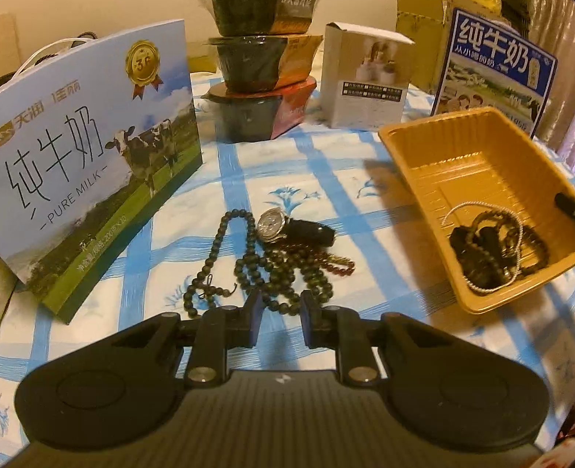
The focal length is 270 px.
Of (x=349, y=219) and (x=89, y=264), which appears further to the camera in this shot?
(x=349, y=219)

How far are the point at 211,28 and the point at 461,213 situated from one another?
1.068 metres

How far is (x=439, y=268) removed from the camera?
24.5 centimetres

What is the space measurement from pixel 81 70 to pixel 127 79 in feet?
0.168

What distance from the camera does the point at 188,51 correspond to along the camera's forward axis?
674mm

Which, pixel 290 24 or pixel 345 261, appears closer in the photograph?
pixel 345 261

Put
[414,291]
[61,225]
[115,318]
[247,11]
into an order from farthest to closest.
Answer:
[247,11], [414,291], [115,318], [61,225]

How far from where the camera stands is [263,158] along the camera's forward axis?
1.188 feet

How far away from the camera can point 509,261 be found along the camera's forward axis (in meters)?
0.211

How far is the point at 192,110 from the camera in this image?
288 mm

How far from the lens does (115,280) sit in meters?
0.220

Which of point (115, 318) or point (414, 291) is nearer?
point (115, 318)

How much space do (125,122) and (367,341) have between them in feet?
0.815

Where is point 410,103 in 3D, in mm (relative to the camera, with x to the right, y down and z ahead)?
(318, -334, 599)

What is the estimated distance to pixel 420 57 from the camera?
705 millimetres

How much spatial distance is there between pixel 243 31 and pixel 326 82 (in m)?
0.213

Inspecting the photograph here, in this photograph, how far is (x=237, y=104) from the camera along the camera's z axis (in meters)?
0.340

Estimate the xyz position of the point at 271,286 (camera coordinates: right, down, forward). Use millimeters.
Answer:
(-13, 44, 224)

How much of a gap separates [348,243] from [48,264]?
27.5cm

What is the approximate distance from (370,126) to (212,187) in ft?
0.983

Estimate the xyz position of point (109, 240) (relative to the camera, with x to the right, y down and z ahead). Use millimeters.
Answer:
(-170, 7, 222)

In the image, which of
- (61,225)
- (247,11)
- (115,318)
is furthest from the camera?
(247,11)

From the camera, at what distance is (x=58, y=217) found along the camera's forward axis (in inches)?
6.27
